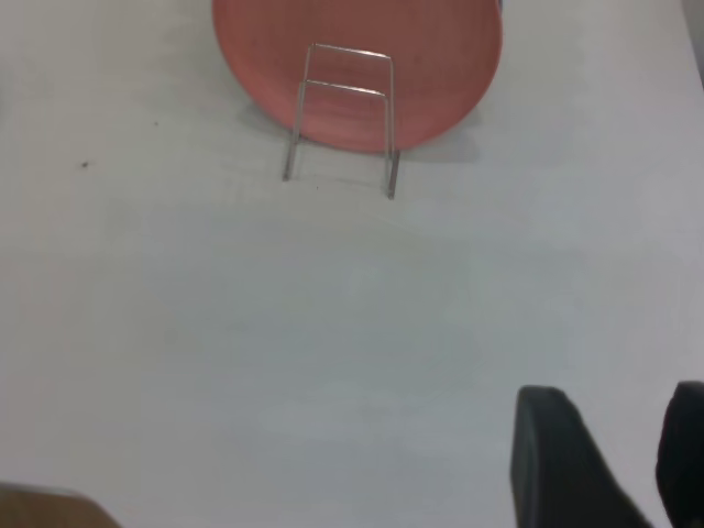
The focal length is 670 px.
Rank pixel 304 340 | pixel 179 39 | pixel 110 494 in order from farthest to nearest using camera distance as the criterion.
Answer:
pixel 179 39 > pixel 304 340 > pixel 110 494

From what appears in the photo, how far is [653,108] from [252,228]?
368 mm

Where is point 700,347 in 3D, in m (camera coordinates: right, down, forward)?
(0.249, 0.054, 0.475)

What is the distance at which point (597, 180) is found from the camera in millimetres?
548

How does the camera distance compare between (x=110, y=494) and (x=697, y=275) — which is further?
(x=697, y=275)

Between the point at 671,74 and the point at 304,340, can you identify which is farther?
the point at 671,74

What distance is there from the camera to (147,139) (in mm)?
547

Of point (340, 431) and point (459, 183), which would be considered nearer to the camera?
point (340, 431)

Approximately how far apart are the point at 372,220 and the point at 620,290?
191mm

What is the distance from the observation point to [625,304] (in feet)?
1.607

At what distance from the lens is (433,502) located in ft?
1.353

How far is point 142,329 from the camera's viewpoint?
462mm

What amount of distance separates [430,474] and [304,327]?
0.130 m

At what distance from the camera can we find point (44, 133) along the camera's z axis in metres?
0.545

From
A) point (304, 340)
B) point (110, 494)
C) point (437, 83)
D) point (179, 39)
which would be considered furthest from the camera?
point (179, 39)

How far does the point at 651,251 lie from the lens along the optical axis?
1.689ft

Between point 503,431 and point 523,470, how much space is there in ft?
1.102

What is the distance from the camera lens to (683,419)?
0.119 m

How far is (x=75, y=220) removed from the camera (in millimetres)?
504

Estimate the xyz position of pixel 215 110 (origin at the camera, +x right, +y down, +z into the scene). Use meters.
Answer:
(-0.110, -0.134, 0.566)

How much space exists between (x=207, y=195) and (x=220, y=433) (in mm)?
190

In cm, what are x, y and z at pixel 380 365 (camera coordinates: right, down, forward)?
(2.3, 6.6, 45.6)

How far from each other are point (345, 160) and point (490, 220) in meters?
0.126
